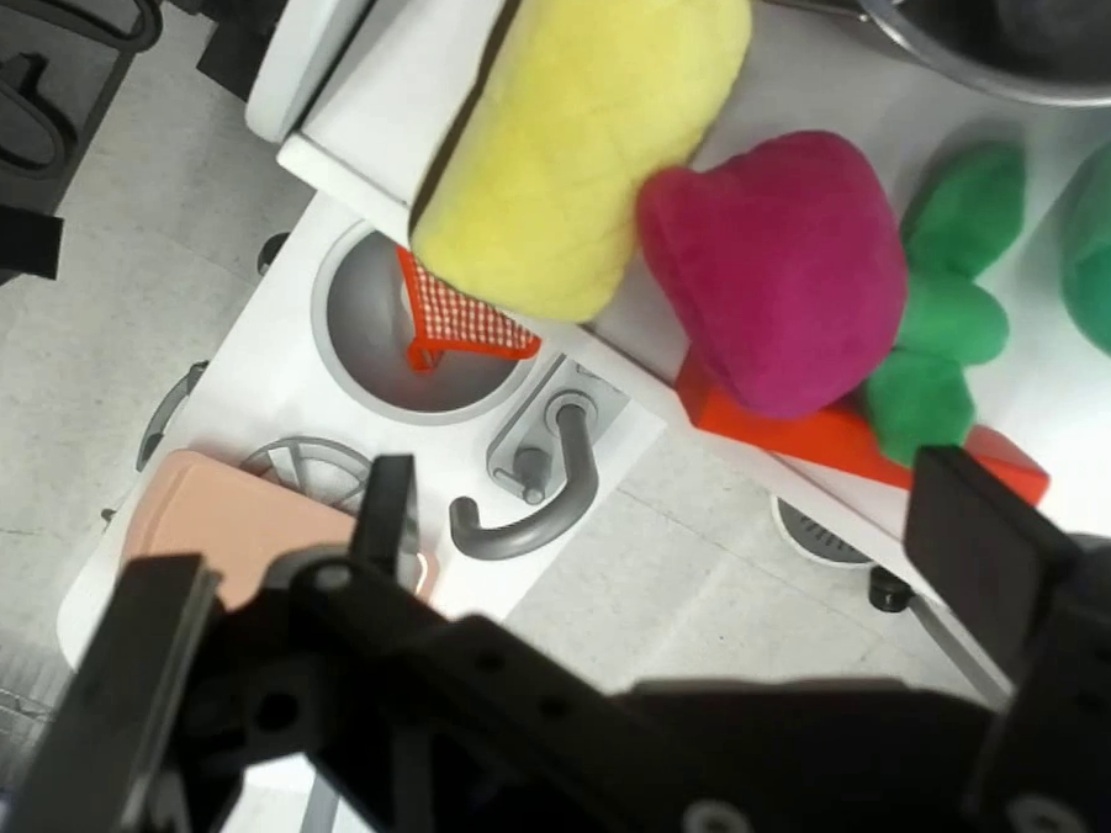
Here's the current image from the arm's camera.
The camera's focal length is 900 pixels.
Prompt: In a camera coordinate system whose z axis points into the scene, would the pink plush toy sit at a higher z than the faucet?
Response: No

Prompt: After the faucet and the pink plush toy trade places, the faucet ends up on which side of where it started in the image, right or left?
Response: Right

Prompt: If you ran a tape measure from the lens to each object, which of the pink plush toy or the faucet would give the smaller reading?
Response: The pink plush toy

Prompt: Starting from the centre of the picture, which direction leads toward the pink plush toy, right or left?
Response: Right

